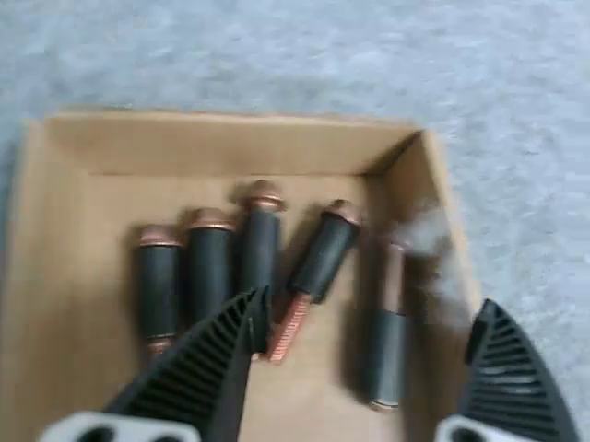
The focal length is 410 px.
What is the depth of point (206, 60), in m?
0.219
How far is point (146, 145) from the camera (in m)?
0.168
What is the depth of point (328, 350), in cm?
17.5
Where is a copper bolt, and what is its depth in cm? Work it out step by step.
Position in the image: (288, 329)
Edges: (271, 361), (305, 292)
Span in the image = √((305 - 271)² + (361 - 292)²) = 77 px
Physical span ≈ 2.9 cm
Depth = focal length · physical span / span in the image = 410 · 2.9 / 77 = 15.4 cm
